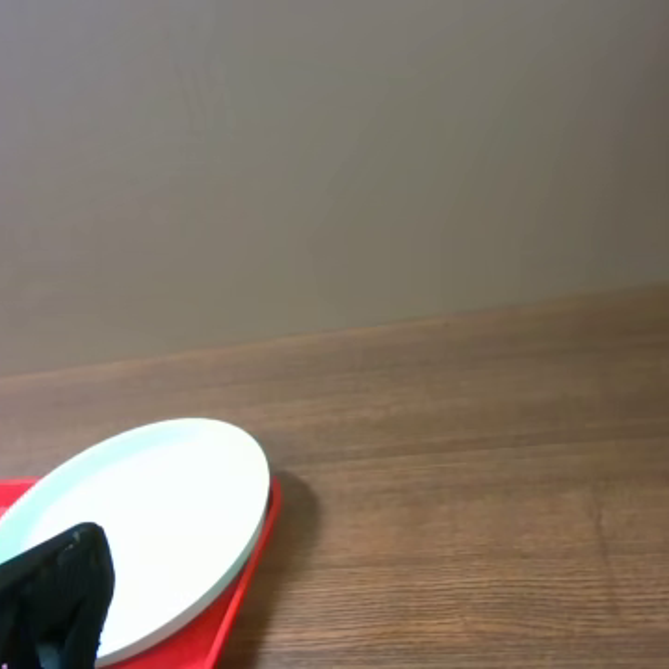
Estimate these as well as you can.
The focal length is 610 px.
<question>What distance along the pointing axis separates the jaws from the plate at pixel (147, 502)? Roughly is fine. Say it as you would aloud.</question>
<answer>Ten inches.</answer>
<question>Is the plate at pixel (147, 502) on the gripper's right or left side?</question>
<answer>Left.</answer>
